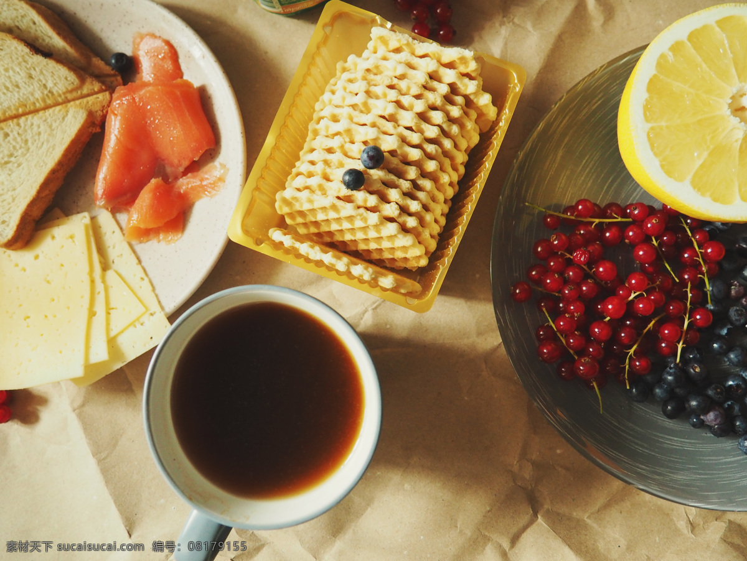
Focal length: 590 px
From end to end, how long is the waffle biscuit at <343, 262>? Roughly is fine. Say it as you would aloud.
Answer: six centimetres
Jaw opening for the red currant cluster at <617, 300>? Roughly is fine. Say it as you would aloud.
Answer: eight centimetres
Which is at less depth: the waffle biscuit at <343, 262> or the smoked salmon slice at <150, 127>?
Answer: the waffle biscuit
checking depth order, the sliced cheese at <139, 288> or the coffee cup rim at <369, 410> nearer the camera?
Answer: the coffee cup rim
